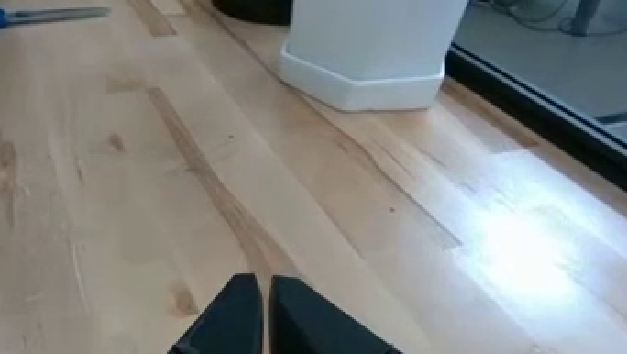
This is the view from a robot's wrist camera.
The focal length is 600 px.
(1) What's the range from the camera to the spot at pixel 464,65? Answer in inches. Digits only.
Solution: 19.1
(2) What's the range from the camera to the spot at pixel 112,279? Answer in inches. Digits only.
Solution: 10.3
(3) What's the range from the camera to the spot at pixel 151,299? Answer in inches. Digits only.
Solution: 10.0
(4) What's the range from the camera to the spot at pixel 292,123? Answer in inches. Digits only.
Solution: 16.0
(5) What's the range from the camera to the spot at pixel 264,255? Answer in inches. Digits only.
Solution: 11.4
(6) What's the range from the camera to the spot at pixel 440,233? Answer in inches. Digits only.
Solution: 12.7
